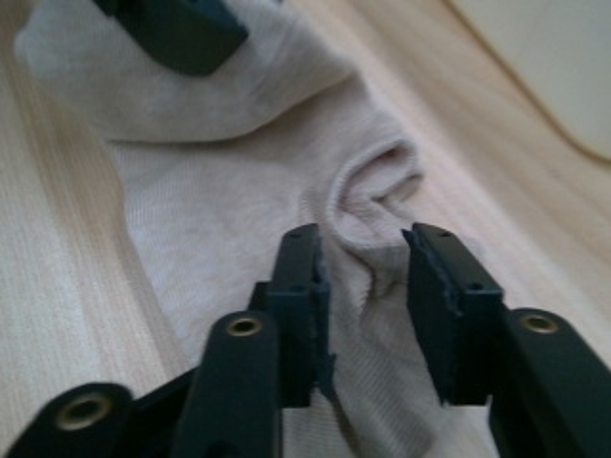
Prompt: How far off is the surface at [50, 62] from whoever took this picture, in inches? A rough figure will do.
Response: 4 inches.

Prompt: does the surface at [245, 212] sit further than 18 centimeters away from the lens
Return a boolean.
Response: False

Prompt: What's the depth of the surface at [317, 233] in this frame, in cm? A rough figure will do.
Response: 9 centimeters.

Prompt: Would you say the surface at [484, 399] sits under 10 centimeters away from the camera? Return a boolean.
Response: True

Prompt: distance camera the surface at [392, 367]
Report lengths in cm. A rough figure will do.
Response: 9 centimeters.

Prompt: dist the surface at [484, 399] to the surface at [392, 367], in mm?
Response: 26 millimeters.

